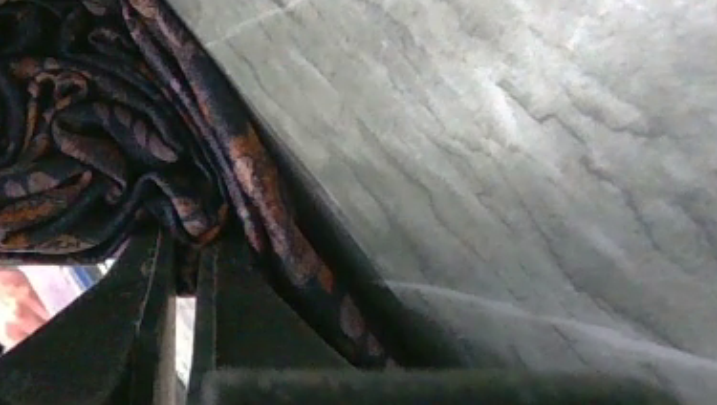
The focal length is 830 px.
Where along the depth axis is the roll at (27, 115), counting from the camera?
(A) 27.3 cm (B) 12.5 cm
B
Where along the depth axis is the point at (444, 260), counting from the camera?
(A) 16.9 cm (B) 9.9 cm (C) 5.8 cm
B
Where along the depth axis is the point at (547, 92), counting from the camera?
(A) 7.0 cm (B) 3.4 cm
A
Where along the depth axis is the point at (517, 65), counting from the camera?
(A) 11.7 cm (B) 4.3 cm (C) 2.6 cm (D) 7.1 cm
D
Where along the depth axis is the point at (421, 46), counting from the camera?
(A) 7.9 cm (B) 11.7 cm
A
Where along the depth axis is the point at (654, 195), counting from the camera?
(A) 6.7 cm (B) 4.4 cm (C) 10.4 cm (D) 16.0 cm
A
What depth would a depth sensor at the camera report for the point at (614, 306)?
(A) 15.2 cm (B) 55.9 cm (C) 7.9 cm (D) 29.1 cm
C
